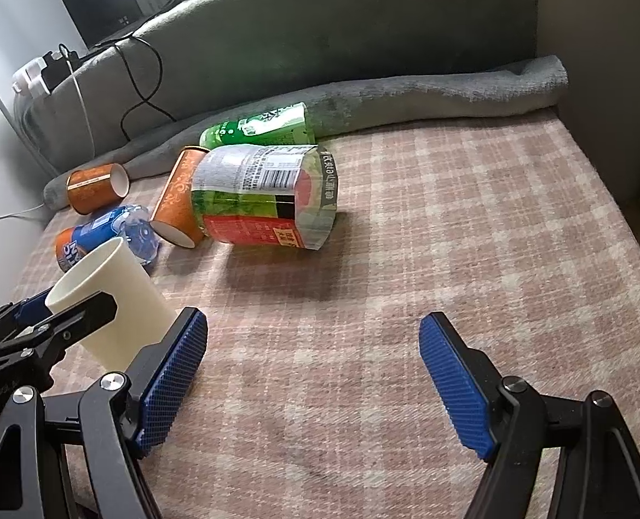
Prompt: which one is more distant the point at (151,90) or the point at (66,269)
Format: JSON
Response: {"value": "point at (151,90)"}

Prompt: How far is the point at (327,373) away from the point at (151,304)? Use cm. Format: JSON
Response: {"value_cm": 12.1}

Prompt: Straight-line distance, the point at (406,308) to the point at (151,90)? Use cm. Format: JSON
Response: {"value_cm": 41.1}

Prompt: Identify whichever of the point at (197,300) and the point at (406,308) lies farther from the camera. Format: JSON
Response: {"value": "point at (197,300)"}

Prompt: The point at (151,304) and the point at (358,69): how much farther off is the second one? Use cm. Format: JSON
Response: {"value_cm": 14.0}

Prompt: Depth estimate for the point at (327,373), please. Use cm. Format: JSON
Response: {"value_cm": 20.3}

